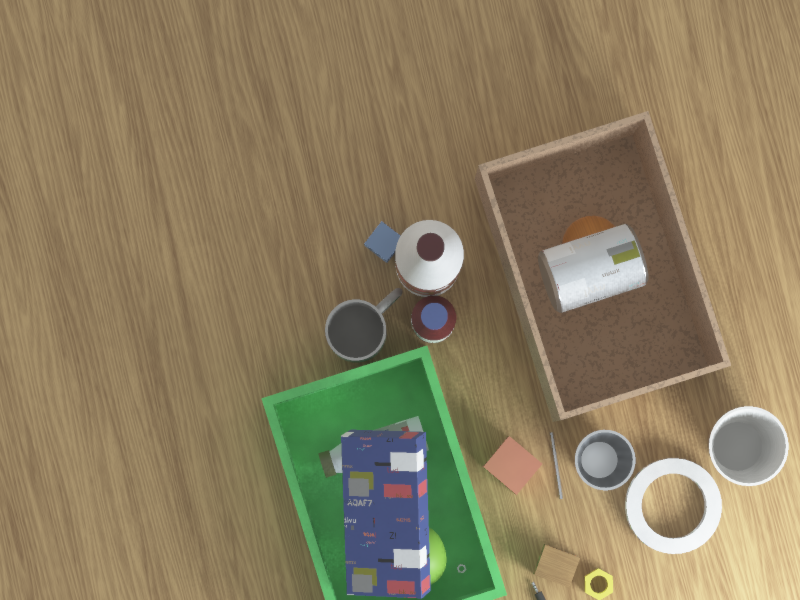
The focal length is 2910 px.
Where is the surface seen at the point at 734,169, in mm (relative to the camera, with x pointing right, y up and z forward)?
(394, 154, 3432)

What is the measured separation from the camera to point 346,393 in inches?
134.44

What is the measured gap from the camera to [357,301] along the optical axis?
334.7 cm

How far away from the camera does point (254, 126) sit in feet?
11.268

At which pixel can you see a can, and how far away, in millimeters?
(593, 268), 3277 millimeters

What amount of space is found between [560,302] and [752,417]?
0.273 metres

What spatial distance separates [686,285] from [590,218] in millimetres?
135

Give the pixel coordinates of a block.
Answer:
(512, 465)

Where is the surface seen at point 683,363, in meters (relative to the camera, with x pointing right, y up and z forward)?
(0.333, -0.075, 3.417)

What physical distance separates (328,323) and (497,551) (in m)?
0.338

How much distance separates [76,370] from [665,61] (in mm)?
784

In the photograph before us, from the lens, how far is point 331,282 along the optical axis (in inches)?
134.83

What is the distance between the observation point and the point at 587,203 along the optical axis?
342.7 centimetres

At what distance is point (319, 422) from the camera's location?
11.198 feet

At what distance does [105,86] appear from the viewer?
11.276 feet

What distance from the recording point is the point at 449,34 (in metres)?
3.440
